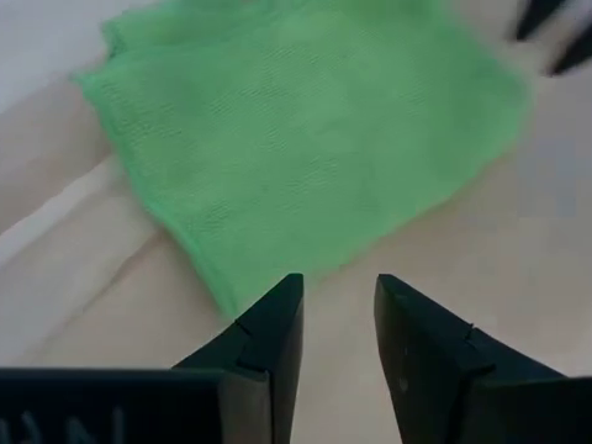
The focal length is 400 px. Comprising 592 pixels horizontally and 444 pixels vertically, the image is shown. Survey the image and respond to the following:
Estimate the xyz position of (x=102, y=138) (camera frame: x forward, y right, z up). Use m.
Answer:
(0.185, -0.089, 0.038)

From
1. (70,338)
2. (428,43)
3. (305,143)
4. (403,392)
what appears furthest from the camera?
(428,43)

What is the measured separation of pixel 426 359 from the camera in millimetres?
71

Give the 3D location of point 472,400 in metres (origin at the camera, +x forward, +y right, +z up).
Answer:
(0.056, 0.025, -0.025)

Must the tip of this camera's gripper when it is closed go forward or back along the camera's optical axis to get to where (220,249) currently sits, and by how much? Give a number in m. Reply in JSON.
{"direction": "forward", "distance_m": 0.062}

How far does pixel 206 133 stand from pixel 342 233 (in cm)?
7.8

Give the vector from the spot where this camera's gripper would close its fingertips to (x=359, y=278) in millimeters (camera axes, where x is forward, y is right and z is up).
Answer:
(78, 18, -6)

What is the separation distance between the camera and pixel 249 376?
55 mm

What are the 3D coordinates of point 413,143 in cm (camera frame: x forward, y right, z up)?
(21.7, 6.4, 4.3)

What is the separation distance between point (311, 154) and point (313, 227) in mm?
37

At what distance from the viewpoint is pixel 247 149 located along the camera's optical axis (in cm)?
18.8

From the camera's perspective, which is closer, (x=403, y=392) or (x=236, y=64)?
(x=403, y=392)

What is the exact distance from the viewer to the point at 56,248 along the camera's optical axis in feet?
0.538

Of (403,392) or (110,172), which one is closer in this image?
(403,392)

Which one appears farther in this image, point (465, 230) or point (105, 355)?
point (465, 230)

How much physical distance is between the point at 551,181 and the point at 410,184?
0.322ft

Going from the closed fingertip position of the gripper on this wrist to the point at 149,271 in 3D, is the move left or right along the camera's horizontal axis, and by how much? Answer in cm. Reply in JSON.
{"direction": "left", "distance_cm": 7.4}

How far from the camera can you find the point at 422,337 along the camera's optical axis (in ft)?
0.237

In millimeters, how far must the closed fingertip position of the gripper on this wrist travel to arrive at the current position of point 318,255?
73

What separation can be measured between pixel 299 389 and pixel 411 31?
0.217 m

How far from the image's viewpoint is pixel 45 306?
0.156 metres

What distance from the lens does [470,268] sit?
0.663 feet

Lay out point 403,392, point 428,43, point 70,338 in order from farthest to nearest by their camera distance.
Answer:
point 428,43, point 70,338, point 403,392

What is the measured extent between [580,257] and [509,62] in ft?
0.449

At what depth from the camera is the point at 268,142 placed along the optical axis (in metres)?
0.192

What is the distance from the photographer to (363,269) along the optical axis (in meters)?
0.189

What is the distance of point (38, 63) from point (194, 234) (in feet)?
0.379
